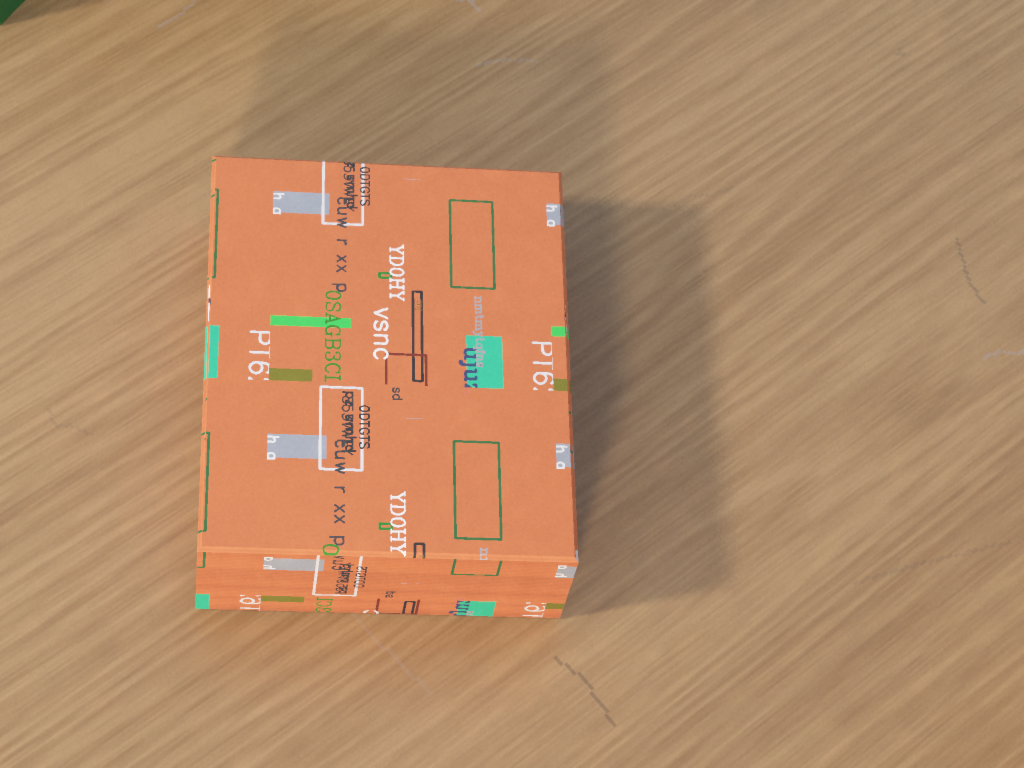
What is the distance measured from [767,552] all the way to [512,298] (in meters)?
0.072

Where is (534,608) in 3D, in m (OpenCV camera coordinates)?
(0.004, 0.043, 0.484)

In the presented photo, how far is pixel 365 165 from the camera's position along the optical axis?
1.650 feet

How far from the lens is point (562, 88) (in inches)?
21.70

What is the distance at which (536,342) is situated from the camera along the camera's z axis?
1.599 ft

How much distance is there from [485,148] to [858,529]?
0.377 feet

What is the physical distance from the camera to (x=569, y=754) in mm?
475

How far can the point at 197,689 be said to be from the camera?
18.60 inches

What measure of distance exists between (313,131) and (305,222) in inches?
1.91

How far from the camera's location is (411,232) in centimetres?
49.6

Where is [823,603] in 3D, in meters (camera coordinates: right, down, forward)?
(0.061, 0.043, 0.497)

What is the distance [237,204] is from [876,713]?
0.159 metres

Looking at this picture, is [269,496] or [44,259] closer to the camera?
[269,496]

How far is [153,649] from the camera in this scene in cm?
47.5

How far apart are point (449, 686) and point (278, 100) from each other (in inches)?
5.46

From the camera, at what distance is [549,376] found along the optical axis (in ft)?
1.588

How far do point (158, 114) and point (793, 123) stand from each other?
13.8 centimetres

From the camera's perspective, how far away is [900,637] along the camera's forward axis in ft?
1.626

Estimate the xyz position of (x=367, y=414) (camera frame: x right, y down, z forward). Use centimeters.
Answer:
(-2.7, 0.6, 47.5)

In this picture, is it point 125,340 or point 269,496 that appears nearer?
point 269,496
